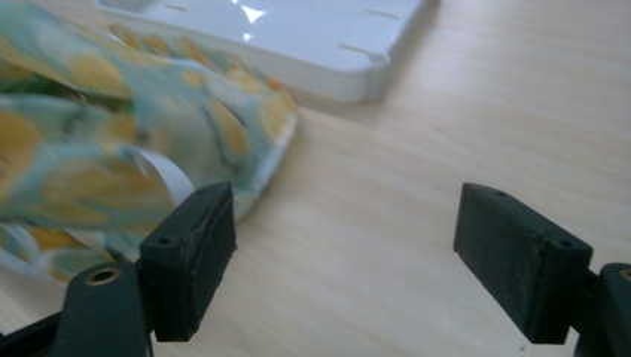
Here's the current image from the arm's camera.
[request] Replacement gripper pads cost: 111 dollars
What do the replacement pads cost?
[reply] The replacement gripper pads cost 111 dollars.
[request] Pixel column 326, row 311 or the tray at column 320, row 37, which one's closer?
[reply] pixel column 326, row 311
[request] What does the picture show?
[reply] Two black gripper fingers are over a light wood-grain surface, with a crumpled patterned item on the left and part of a white plastic tray at the top.
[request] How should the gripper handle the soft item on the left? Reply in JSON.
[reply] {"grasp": "pinch a fold gently", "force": "low", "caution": "it is soft and may shift or deform"}
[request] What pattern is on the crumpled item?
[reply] Yellow lemon-like shapes on pale blue-green
